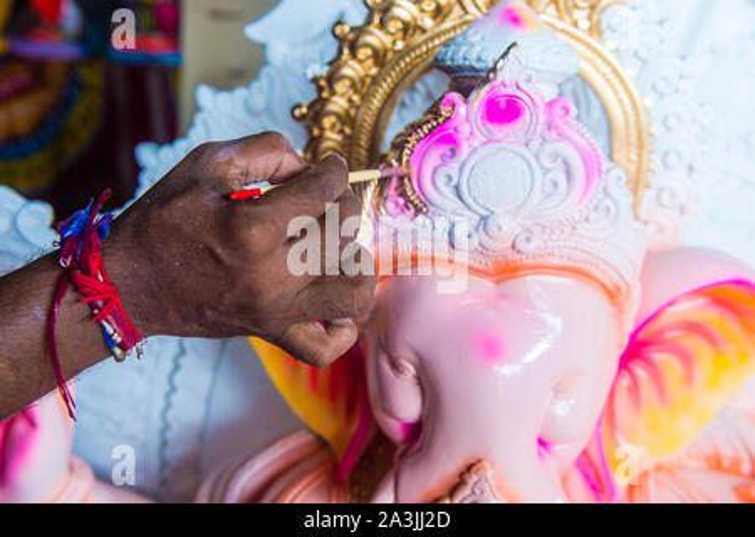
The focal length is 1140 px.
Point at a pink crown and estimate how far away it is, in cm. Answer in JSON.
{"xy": [519, 188], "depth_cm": 54.0}
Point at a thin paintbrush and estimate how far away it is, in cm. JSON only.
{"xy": [353, 180], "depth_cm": 51.2}
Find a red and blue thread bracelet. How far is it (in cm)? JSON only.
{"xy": [89, 287], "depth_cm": 50.1}
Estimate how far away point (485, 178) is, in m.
0.539
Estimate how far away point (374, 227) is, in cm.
56.0
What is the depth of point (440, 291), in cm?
55.2
